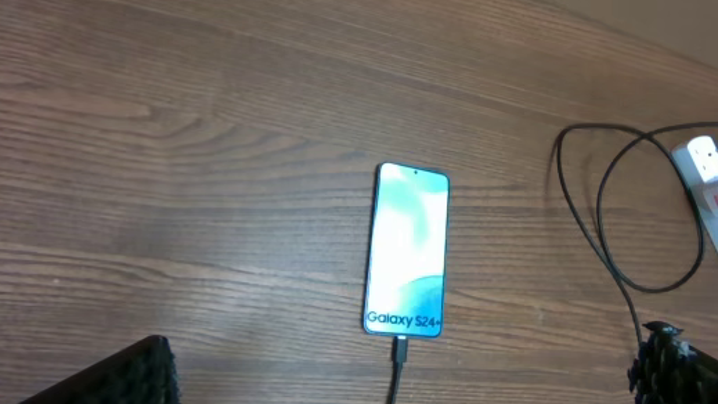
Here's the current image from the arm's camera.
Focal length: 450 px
Would you say the point at (526, 31) or the point at (298, 98) is farther from the camera?
The point at (526, 31)

In three-dimensional space, how far apart are the point at (298, 98) and the point at (251, 335)? Roughly is fine. Don't use digits.
Eight inches

How much greater is the camera distance to the point at (693, 141) than to the point at (251, 335)? Roughly is fine. Don't use digits.
Seven inches

Does the point at (43, 370) sit beyond the 6.1 inches mark from the camera? (Y/N)
Y

From the camera's point of view, is the point at (547, 219) more than 8 inches away? (Y/N)
Y

Please estimate how far the point at (43, 370) lies from the point at (547, 219). Roughly is fine. Don't use digits.
Eighteen inches

i need the depth for the point at (500, 198)
Roughly is fine. Don't use digits.
Nineteen inches

what's the real distance the point at (500, 198) to the point at (526, 31)
Roughly is fine. Don't use digits.
Nine inches

